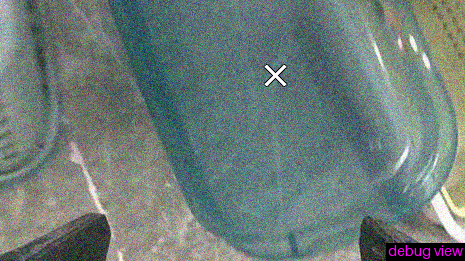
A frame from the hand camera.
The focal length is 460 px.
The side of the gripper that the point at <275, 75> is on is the right.
